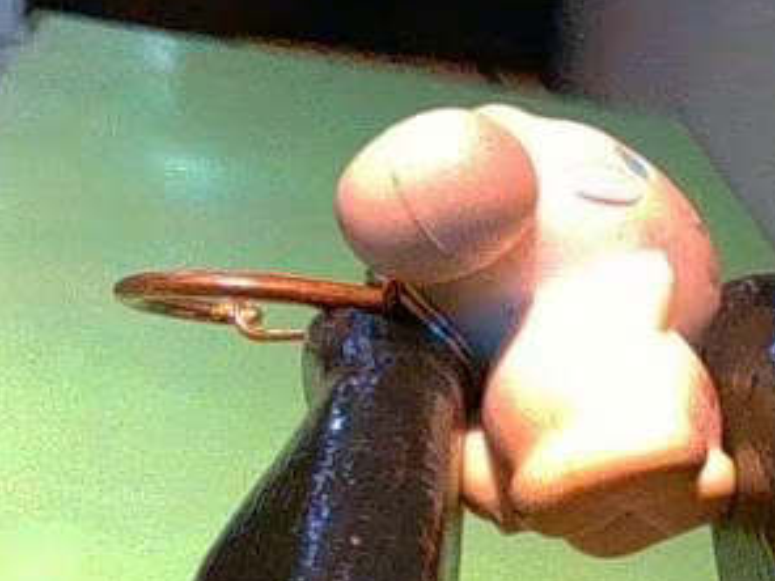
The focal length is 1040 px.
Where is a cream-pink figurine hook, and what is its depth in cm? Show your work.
Pixel: (556, 244)
Endpoints: (470, 111), (664, 537)
Apparent span = √((664 − 470)² + (537 − 111)²) = 468 px
True span ≈ 4.0 cm
Distance = focal length × true span / apparent span = 1040 × 4.0 / 468 = 8.9 cm
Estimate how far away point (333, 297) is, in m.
0.098
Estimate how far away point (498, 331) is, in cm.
9.3
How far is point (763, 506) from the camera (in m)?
0.077
